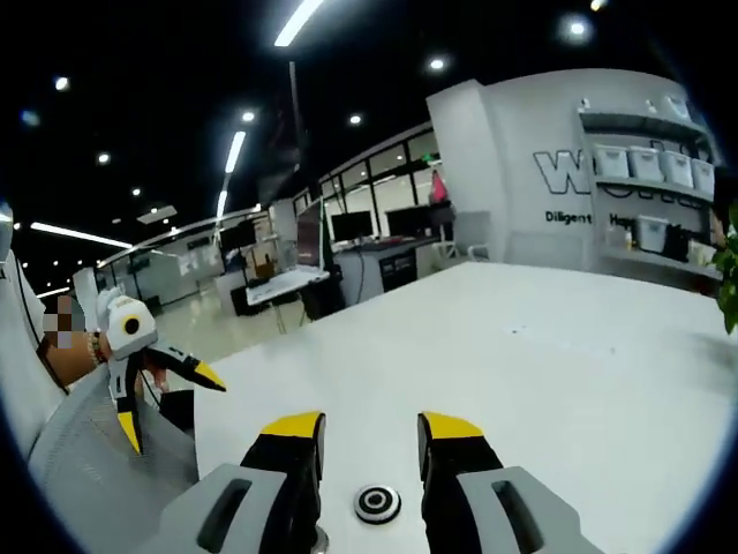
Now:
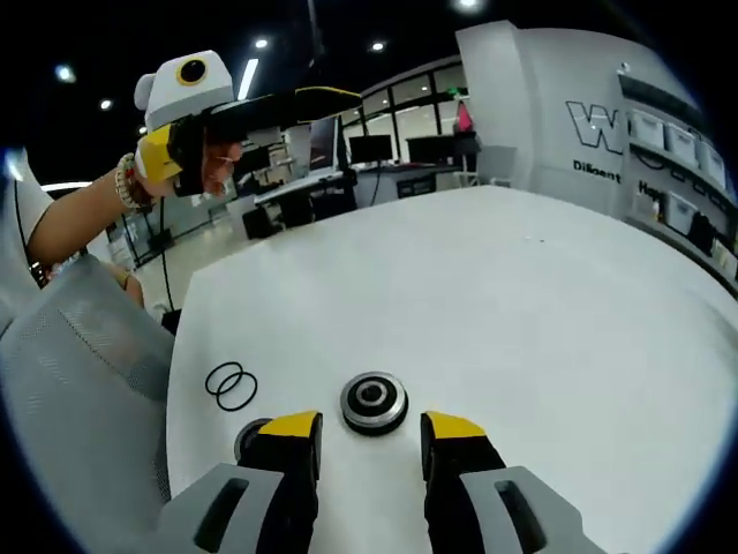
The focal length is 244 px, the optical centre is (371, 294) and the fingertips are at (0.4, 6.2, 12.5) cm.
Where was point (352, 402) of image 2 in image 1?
[361, 505]
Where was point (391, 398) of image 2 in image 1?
[389, 501]
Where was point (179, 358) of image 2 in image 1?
[204, 461]
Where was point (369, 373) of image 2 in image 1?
[372, 484]
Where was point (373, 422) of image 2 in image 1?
[377, 517]
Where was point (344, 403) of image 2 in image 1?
[356, 506]
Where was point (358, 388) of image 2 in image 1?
[365, 496]
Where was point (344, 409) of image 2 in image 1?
[356, 508]
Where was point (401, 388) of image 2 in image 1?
[396, 494]
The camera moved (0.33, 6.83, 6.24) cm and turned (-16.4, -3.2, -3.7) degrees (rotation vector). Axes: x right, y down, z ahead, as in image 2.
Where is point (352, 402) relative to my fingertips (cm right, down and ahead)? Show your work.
Same point in image 1: (361, 505)
Lens distortion: too large to triangulate
Depth by eye ~ 14.0 cm
Right of the camera ~ -1.2 cm
Down from the camera ~ 6.7 cm
From the fingertips = (right, down, depth) - fingertips = (-1.2, 6.7, 14.0) - (0.4, 6.2, 12.5) = (-1.6, 0.5, 1.5) cm
Between the fingers? maybe
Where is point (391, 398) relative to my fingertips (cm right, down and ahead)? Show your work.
Same point in image 1: (389, 501)
Lens distortion: too large to triangulate
Depth by eye ~ 13.8 cm
Right of the camera ~ 1.2 cm
Down from the camera ~ 6.3 cm
From the fingertips = (right, down, depth) - fingertips = (1.2, 6.3, 13.8) - (0.4, 6.2, 12.5) = (0.8, 0.1, 1.3) cm
Between the fingers? maybe
